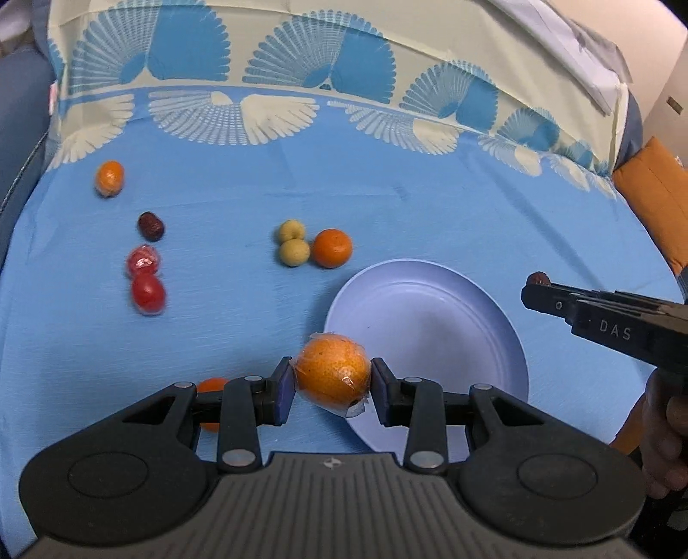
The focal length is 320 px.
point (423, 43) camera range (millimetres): 464
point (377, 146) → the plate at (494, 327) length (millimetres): 324
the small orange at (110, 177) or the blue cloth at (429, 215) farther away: blue cloth
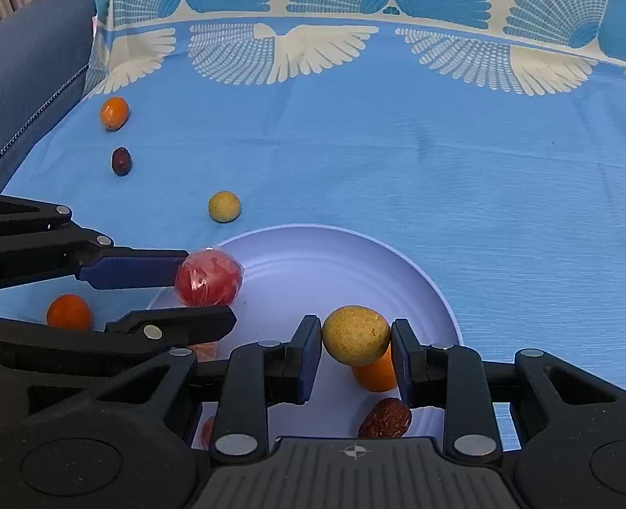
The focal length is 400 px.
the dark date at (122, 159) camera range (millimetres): 380
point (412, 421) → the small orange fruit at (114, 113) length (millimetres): 449
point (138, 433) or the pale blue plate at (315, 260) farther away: pale blue plate at (315, 260)
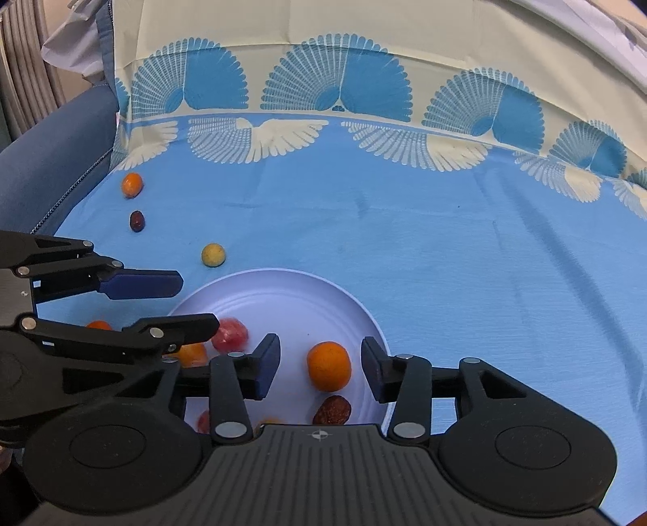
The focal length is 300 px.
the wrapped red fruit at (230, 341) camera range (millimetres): 228
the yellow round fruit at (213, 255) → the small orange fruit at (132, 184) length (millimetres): 233
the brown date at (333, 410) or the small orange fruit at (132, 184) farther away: small orange fruit
